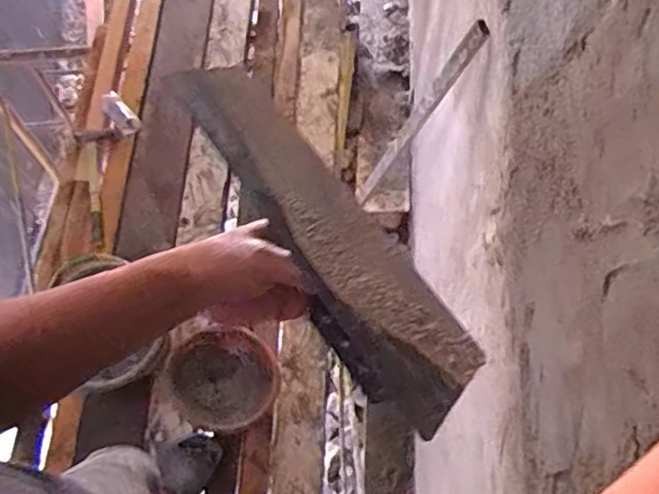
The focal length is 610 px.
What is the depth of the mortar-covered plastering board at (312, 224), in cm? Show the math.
Opposite edges: (194, 67), (448, 414)
Actual size: about 31.0 cm
Size in the image = sqrt((448 - 194)^2 + (414 - 67)^2) = 430 px
Depth = focal length * actual size / size in the image = 610 * 31.0 / 430 = 44.0 cm
